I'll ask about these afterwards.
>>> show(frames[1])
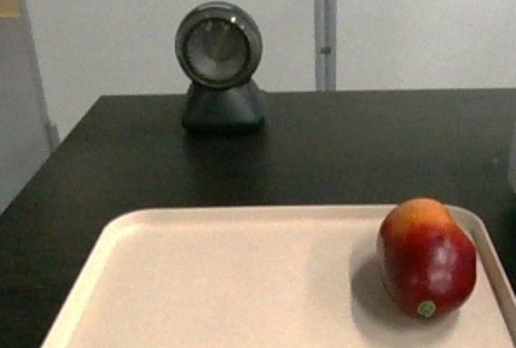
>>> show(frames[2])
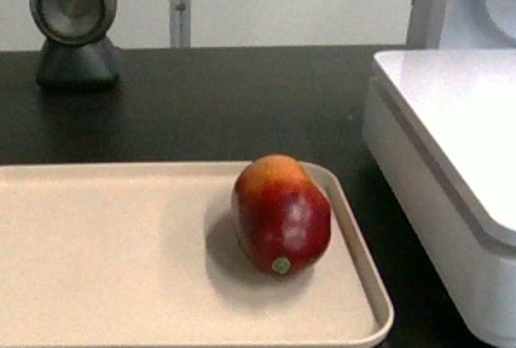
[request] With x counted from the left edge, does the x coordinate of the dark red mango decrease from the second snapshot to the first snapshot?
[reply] No.
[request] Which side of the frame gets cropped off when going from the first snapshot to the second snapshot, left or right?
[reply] Left.
